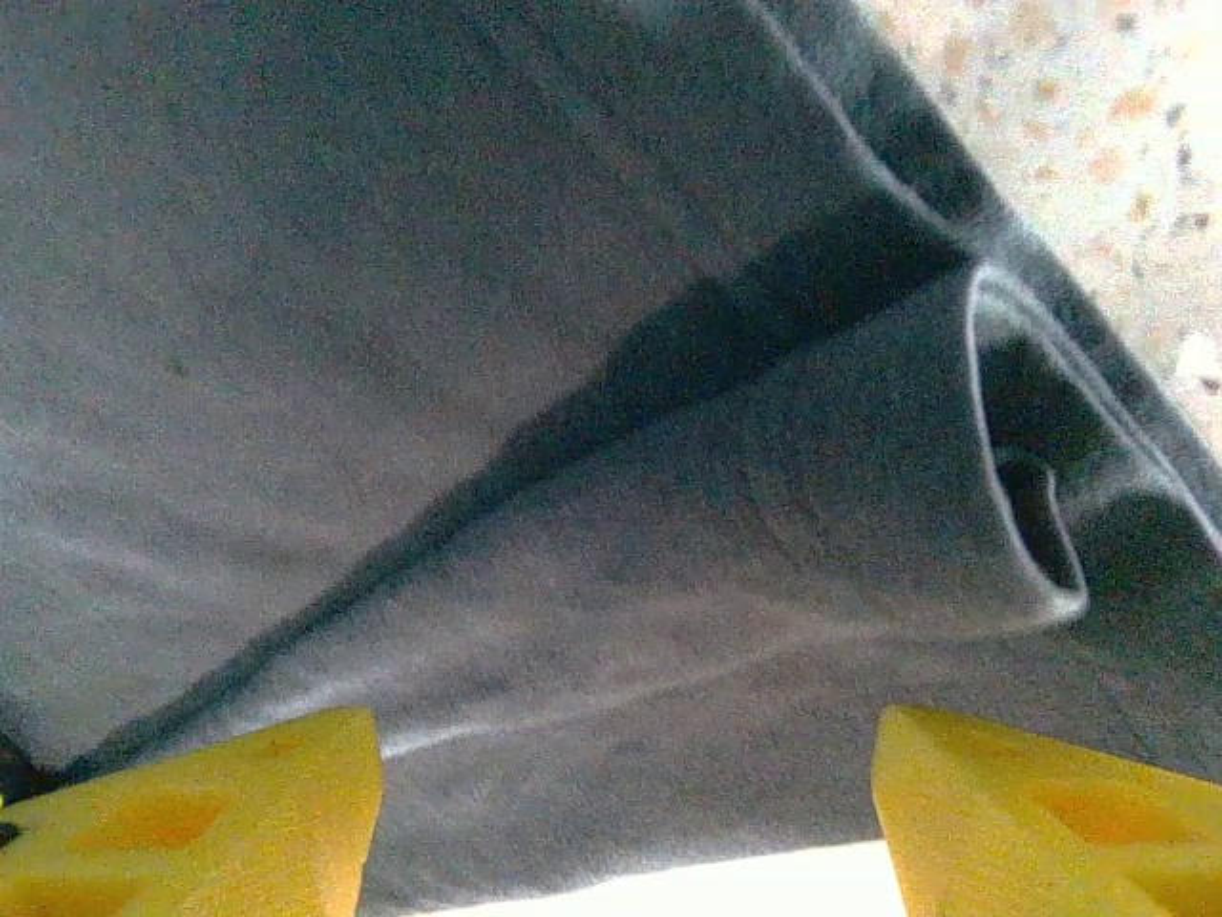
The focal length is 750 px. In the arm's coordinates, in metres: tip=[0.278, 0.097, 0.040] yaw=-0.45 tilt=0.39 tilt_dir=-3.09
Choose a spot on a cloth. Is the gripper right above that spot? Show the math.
Cloth: at (579, 386)
Where the gripper would land: (664, 643)
Offset right in the picture ≈ -0.017 m
Offset up in the picture ≈ 0.029 m
Picture right, in the arm's axes = (cos(yaw), sin(yaw)) = (cos(-0.45), sin(-0.45)) = (0.900, -0.435)
Picture up, in the arm's axes = (-sin(yaw), cos(yaw)) = (0.435, 0.900)
Move = offset right × picture right + offset up × picture up = -0.017 × (0.900, -0.435) + 0.029 × (0.435, 0.900) = (-0.003, 0.033) m
New position = tip + move = (0.278, 0.097) + (-0.003, 0.033) = (0.275, 0.130) m
Distance to move = √((-0.003)² + 0.033²) = 0.033 m
Lined up (within 0.02 m)? 0.033 ≥ 0.02, so no
